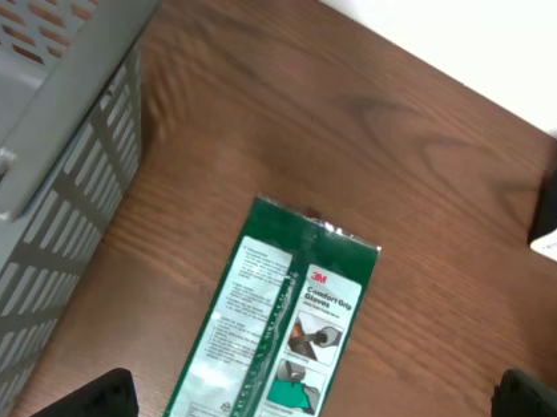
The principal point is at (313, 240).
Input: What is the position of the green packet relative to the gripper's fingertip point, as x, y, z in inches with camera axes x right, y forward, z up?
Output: (-2.1, 11.9, -4.0)
